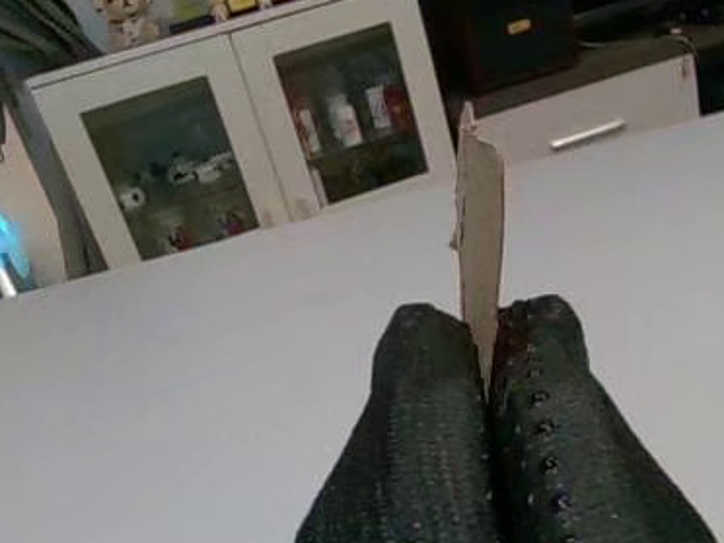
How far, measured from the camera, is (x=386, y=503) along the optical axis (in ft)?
0.208

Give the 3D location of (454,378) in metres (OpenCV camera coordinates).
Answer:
(0.009, 0.011, 0.079)

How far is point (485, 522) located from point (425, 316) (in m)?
0.033

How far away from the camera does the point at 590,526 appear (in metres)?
0.059

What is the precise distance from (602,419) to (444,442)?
0.049ft

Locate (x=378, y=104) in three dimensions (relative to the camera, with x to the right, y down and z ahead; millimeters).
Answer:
(30, -278, 1306)

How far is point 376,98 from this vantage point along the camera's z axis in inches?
51.29

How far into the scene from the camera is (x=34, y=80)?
118.1 centimetres

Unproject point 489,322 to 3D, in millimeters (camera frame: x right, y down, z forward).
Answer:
(16, 6, 97)

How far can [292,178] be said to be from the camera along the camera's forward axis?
1292mm

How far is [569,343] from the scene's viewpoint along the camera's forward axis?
0.284 ft

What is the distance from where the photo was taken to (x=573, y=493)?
6.2 centimetres

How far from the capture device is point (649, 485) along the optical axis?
64 millimetres

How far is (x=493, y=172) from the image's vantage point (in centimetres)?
10.5
